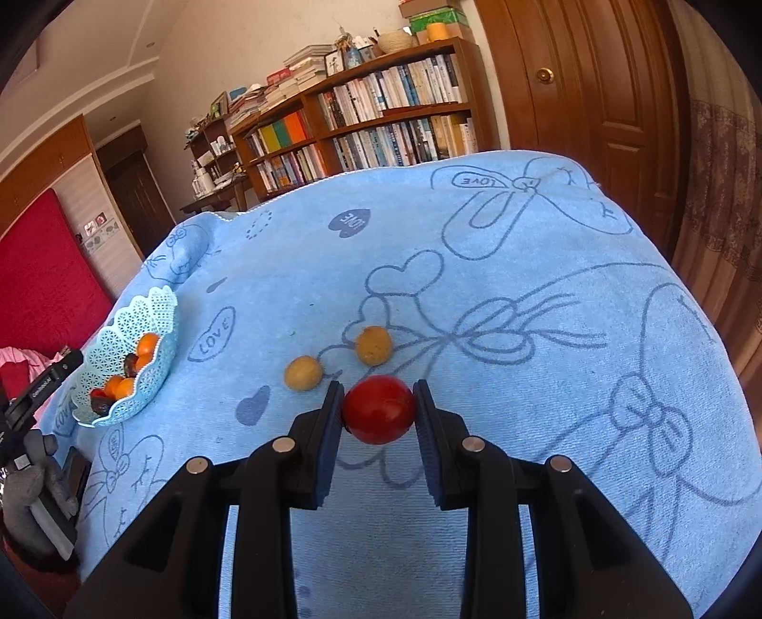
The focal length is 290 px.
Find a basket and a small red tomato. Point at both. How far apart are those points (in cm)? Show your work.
Basket: pixel (155, 312), depth ~ 32.7 cm
Small red tomato: pixel (379, 407), depth ~ 10.5 cm
Gap in the image plane ~ 31.8 cm
Depth gap = 32.7 - 10.5 = 22.2 cm
Total distance = sqrt(gap in the image plane**2 + depth gap**2) = sqrt(31.8**2 + 22.2**2) = 38.8 cm
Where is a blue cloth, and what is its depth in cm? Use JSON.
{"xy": [517, 291], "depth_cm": 21.7}
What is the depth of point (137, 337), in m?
0.32
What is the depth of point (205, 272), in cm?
43.1
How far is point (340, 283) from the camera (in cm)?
29.1
